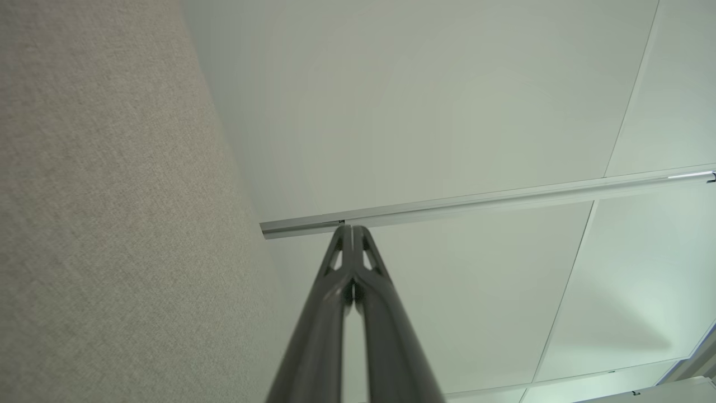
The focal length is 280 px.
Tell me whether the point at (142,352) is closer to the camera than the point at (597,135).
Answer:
Yes
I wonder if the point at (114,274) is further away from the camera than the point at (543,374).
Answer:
No
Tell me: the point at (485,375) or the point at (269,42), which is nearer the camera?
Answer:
point at (269,42)
